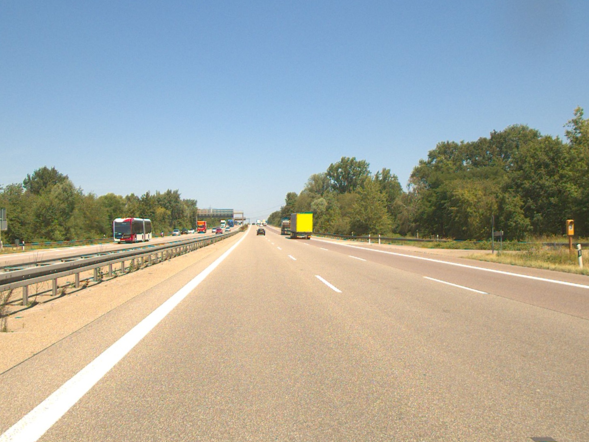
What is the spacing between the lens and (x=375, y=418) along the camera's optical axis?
5444 millimetres

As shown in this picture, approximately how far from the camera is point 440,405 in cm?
580

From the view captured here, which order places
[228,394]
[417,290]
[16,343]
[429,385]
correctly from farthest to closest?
[417,290]
[16,343]
[429,385]
[228,394]

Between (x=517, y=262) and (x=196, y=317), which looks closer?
(x=196, y=317)

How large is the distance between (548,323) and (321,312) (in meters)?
3.95

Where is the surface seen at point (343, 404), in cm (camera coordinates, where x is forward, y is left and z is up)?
(586, -43, -157)

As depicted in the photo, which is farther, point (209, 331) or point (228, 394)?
point (209, 331)

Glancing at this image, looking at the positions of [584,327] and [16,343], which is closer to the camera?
[16,343]

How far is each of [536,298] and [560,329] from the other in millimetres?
5088

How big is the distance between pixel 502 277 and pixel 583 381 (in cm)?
1584

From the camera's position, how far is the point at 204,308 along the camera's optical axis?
12.7 meters

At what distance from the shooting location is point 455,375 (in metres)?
7.09

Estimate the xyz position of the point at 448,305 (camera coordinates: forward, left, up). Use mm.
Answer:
(14010, -3278, -1700)

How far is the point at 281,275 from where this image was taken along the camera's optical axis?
2210cm

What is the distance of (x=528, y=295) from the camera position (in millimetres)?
16232

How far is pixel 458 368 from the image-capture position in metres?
7.51

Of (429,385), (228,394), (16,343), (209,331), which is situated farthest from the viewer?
(209,331)

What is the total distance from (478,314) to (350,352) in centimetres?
497

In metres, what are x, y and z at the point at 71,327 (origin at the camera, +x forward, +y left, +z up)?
(10.15, 3.50, -1.60)

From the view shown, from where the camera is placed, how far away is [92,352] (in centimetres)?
807

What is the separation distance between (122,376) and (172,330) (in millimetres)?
3127

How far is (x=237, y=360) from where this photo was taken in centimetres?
768

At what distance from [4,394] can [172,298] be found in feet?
28.0
